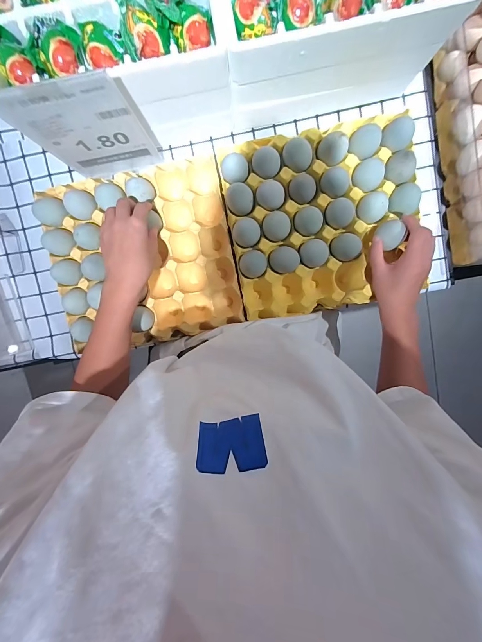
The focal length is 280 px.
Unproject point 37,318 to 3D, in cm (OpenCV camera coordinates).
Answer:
(-39.5, -0.4, 54.7)

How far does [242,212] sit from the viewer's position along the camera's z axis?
1.447 ft

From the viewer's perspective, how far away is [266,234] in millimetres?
445

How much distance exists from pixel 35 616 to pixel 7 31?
1.869 ft

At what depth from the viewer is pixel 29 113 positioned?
0.34m

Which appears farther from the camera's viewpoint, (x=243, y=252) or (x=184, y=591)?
(x=243, y=252)

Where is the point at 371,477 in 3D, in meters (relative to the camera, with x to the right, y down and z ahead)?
(0.088, 0.105, 0.189)

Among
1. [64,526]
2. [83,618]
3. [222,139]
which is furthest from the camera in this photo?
[222,139]

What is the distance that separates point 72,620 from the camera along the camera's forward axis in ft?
0.46

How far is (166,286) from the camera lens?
19.38 inches

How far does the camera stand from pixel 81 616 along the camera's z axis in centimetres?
14.1

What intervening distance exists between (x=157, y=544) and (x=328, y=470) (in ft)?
0.38

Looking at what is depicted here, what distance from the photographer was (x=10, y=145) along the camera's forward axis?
51.6 centimetres

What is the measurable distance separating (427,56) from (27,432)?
2.302 feet

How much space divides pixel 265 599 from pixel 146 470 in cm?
10.7

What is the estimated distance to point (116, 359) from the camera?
371 millimetres

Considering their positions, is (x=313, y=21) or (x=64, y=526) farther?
(x=313, y=21)

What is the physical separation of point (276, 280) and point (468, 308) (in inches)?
72.79

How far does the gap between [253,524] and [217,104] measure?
1.719ft

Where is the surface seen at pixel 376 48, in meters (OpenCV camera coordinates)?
(0.179, -0.360, 0.372)

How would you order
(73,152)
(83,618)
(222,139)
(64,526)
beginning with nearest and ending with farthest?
1. (83,618)
2. (64,526)
3. (73,152)
4. (222,139)

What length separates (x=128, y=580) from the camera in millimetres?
151

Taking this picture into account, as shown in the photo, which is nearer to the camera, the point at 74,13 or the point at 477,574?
the point at 477,574
